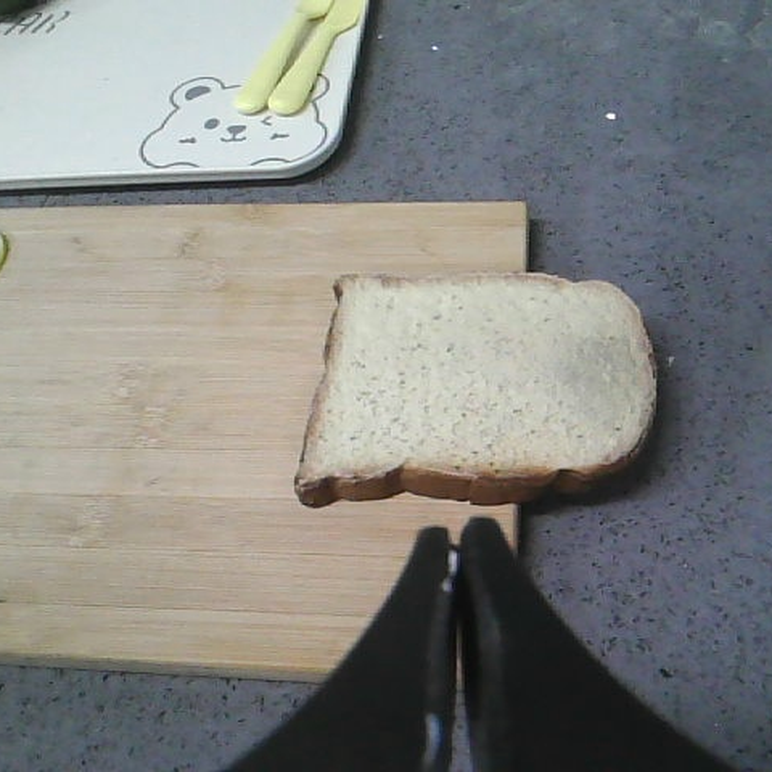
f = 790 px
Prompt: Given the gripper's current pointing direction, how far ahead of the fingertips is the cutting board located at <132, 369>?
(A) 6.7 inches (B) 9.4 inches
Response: B

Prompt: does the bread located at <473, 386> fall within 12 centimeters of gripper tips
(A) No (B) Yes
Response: A

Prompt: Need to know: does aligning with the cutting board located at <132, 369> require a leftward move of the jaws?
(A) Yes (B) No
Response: A

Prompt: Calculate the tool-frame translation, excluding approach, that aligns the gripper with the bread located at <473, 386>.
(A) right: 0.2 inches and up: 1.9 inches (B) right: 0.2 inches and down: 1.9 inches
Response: B

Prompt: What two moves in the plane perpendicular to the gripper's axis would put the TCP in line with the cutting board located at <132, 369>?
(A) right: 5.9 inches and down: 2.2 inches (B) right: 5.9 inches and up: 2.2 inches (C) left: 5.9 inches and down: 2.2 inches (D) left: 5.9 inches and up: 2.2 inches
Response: C

